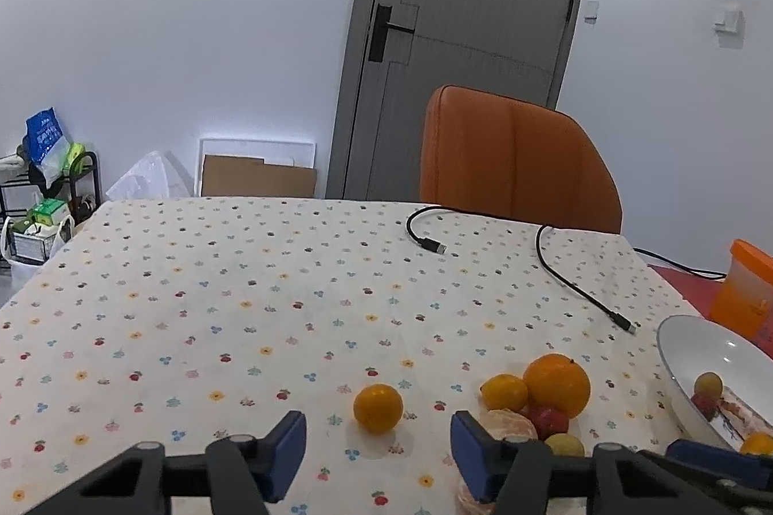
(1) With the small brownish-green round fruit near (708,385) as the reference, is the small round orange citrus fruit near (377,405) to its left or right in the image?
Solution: left
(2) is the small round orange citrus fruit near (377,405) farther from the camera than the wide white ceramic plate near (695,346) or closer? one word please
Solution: closer
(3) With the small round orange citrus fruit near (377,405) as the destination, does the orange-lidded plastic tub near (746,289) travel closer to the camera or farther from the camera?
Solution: closer
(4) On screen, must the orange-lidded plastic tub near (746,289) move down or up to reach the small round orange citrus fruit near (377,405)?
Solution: down
